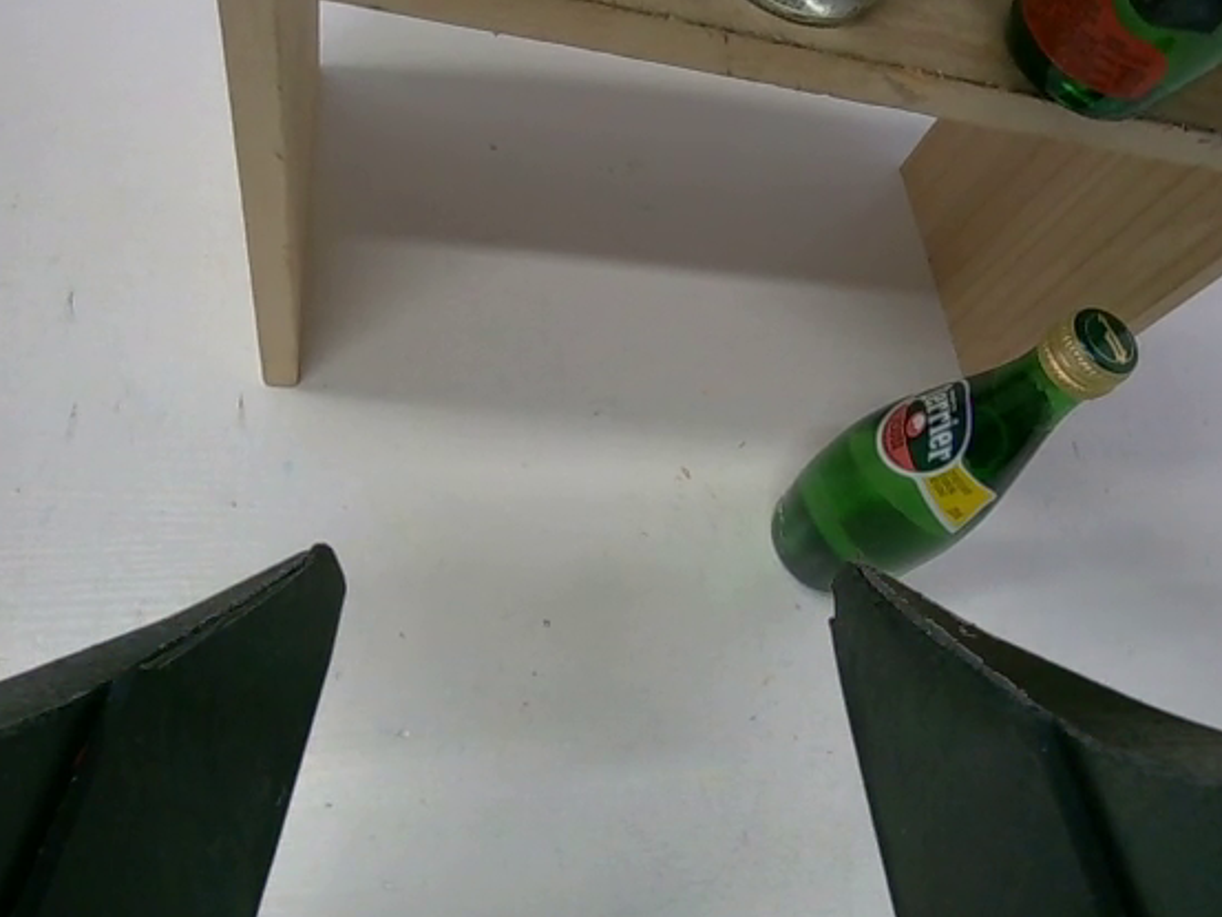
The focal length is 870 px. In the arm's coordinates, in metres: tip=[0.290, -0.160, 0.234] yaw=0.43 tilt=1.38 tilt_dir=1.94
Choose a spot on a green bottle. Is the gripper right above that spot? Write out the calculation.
Green bottle: pixel (1119, 20)
Where the gripper would land: (424, 772)
Error right in the picture ≈ 0.140 m
Error up in the picture ≈ 0.170 m
Picture right, in the arm's axes = (cos(yaw), sin(yaw)) = (cos(0.43), sin(0.43)) = (0.909, 0.417)
Picture up, in the arm's axes = (-sin(yaw), cos(yaw)) = (-0.417, 0.909)
Move = error right * picture right + error up * picture up = 0.140 * (0.909, 0.417) + 0.170 * (-0.417, 0.909) = (0.056, 0.213) m
Goal = tip + move = (0.290, -0.160) + (0.056, 0.213) = (0.346, 0.053) m
Distance to move = sqrt(0.056^2 + 0.213^2) = 0.220 m
Lined up (within 0.02 m)? 0.220 >= 0.02, so no
